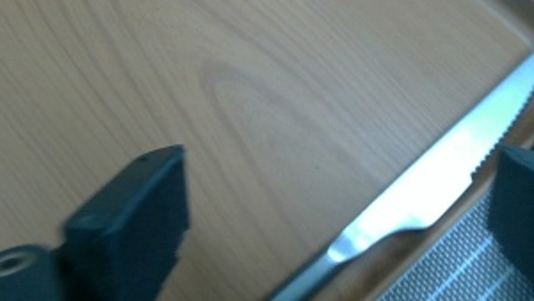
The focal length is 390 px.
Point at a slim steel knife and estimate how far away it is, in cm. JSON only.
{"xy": [417, 200], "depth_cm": 15.3}
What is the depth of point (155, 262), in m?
0.078
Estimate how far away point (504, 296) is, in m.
0.146
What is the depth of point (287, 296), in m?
0.145
